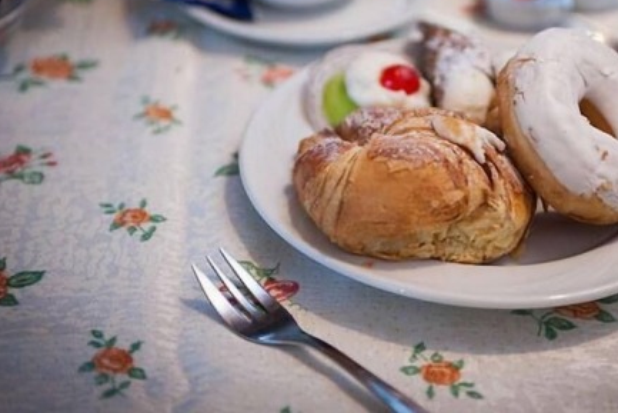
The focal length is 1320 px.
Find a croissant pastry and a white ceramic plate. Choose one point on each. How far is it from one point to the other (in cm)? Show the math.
Croissant pastry: at (413, 187), depth ~ 52.4 cm
White ceramic plate: at (504, 280), depth ~ 52.6 cm
Gap in the image plane ~ 5.2 cm
Depth gap = 52.6 - 52.4 = 0.2 cm
Total distance = sqrt(gap in the image plane**2 + depth gap**2) = sqrt(5.2**2 + 0.2**2) = 5.2 cm
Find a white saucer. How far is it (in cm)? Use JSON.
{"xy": [337, 19], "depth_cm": 71.6}
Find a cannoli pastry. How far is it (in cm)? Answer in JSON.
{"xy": [458, 72], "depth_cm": 61.2}
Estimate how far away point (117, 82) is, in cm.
65.7
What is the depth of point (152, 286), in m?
0.543
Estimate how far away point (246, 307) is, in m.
0.528
